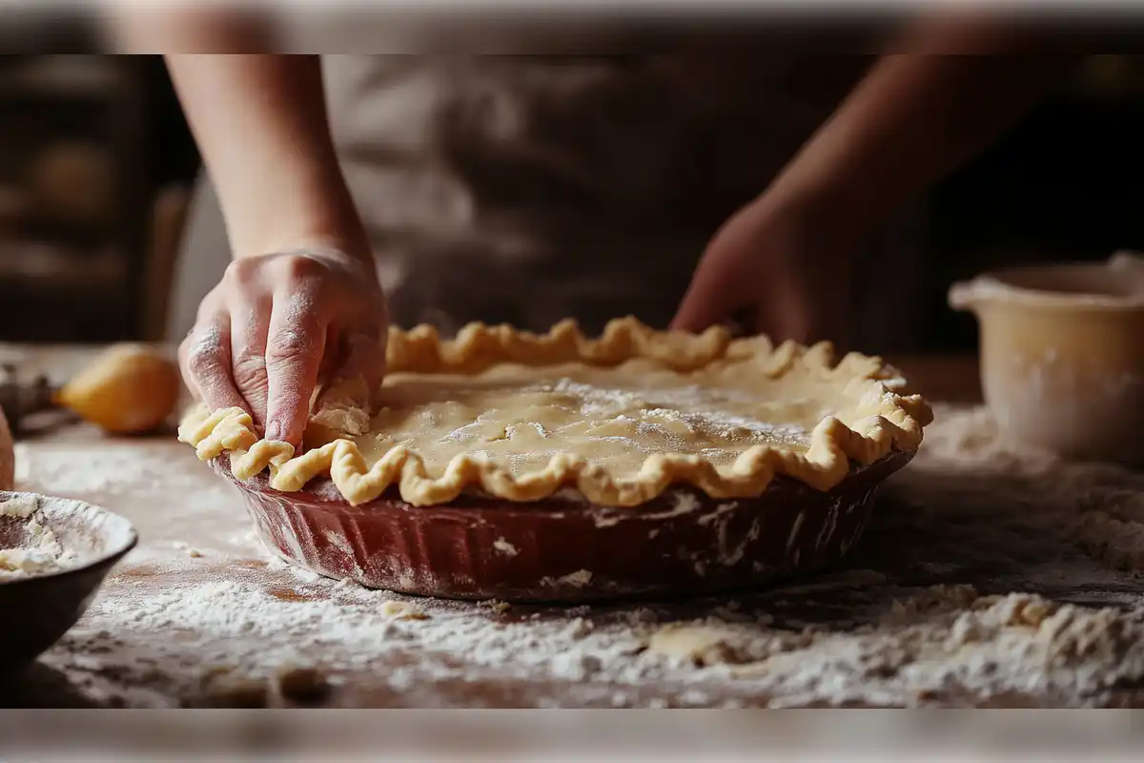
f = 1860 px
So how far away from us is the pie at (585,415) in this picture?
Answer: Around 26.5 inches.
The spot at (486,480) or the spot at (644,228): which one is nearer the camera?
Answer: The spot at (486,480) is the nearer one.
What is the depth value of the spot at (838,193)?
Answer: Its depth is about 33.0 inches.
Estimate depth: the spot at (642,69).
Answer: It's roughly 36.5 inches from the lens.
